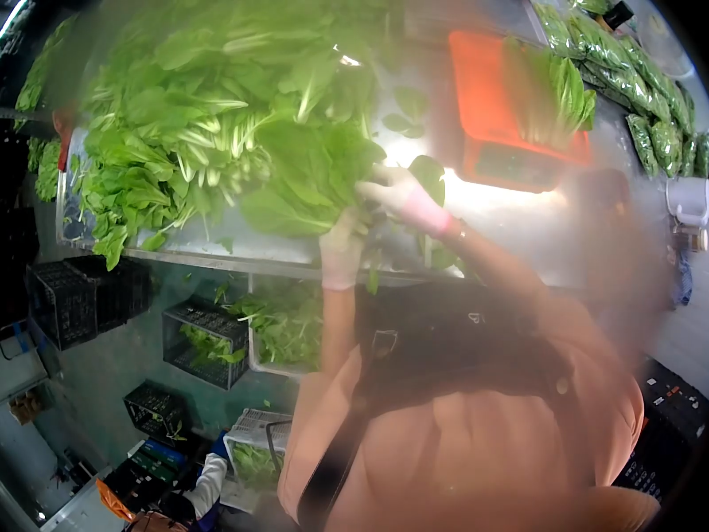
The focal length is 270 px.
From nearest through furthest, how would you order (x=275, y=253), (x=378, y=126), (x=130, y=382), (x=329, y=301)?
1. (x=329, y=301)
2. (x=378, y=126)
3. (x=275, y=253)
4. (x=130, y=382)

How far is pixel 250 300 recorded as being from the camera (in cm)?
105.2

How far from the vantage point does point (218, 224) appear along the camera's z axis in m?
0.52

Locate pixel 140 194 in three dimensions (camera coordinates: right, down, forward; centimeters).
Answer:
(-44.2, -15.1, 42.7)

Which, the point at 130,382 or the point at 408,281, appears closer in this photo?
the point at 408,281

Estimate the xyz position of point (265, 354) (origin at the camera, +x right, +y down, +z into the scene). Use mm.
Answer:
(-390, 397, 1126)

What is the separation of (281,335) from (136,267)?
993 mm

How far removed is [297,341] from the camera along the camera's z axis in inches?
42.65

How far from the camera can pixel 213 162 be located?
417 mm

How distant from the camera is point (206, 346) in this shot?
129.6cm

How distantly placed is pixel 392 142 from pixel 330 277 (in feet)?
0.95

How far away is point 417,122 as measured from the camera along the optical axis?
476 mm

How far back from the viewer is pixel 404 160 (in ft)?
1.63

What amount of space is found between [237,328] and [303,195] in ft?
3.59

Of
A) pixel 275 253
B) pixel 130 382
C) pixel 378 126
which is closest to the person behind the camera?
pixel 378 126

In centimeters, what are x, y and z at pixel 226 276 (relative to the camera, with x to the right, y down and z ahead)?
(-67.2, 5.9, 132.9)

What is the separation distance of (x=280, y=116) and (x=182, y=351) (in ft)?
4.52

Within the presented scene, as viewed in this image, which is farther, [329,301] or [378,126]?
[378,126]

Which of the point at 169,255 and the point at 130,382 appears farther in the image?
the point at 130,382

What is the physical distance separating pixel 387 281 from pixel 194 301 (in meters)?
1.23

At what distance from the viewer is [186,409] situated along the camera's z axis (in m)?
1.37

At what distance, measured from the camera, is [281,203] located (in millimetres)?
350

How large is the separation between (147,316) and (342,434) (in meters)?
1.71
